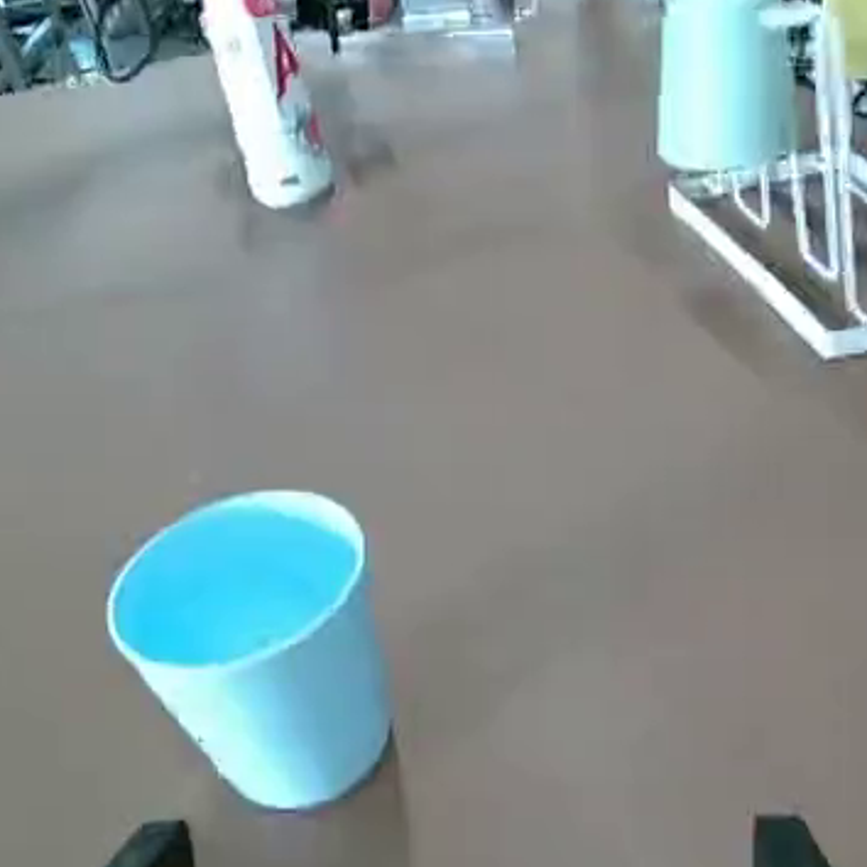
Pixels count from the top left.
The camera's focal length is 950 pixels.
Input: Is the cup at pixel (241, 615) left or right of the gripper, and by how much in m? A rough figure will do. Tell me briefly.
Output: Approximately 0.09 m to the left.
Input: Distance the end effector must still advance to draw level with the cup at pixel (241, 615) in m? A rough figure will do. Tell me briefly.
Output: That'd be 0.17 m.
